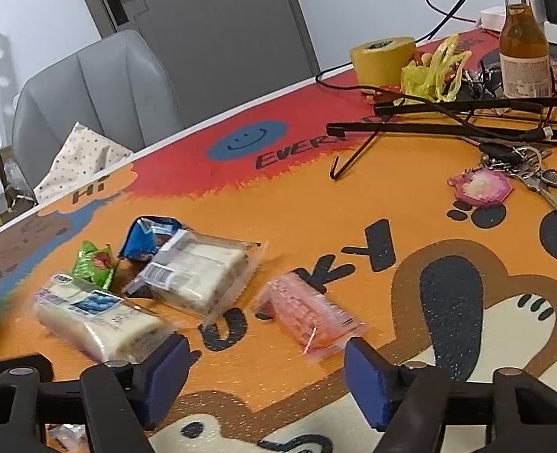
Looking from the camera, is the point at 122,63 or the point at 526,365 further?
the point at 122,63

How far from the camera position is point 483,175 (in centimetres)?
29.5

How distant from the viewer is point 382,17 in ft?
3.977

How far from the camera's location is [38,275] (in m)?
0.394

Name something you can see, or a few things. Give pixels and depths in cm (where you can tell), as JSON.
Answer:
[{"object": "orange-pink pack", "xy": [308, 312], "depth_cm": 22.1}, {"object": "yellow tape roll", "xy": [381, 60], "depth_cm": 45.7}, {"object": "amber bottle", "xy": [525, 45], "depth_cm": 32.8}, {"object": "green pack", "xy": [93, 262], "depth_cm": 31.9}, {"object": "blue pack", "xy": [149, 236], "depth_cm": 33.6}, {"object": "clear sandwich pack", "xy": [196, 265]}]

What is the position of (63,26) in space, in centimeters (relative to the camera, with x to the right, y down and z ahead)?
(-93.8, -88.9, 162.6)

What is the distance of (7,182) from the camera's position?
1.619m

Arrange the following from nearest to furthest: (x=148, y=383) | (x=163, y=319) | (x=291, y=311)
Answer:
(x=148, y=383) → (x=291, y=311) → (x=163, y=319)

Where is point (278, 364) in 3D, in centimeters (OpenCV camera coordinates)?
(0.0, 7.3, 22.5)

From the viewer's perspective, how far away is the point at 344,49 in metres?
1.624

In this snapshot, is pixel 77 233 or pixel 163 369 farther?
pixel 77 233

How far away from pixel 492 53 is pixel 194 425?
56.3cm

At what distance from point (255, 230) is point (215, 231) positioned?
0.123ft

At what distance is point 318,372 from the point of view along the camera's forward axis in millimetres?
211

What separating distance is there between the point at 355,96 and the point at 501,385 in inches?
18.37

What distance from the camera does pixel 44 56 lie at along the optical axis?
5.439 ft

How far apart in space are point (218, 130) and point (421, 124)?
0.278m

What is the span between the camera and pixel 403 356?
203mm
